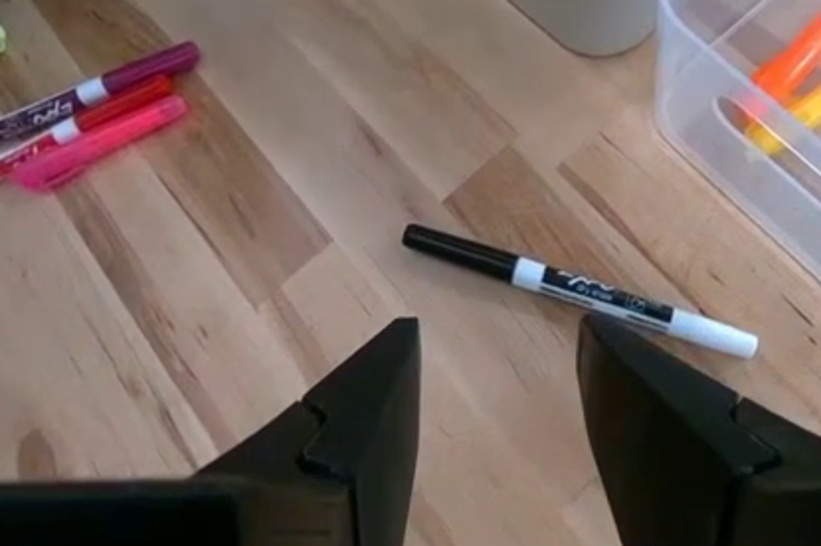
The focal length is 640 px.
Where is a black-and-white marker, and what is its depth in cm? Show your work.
Position in the image: (582, 289)
Edge pixels: (405, 235), (759, 347)
Span in pixels = √((759 - 405)² + (347 - 235)²) = 371 px
True span ≈ 13.9 cm
Depth = focal length × true span / span in pixels = 640 × 13.9 / 371 = 24.0 cm
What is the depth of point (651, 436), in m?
0.076
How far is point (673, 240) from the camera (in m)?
0.253
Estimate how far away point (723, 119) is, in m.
0.208
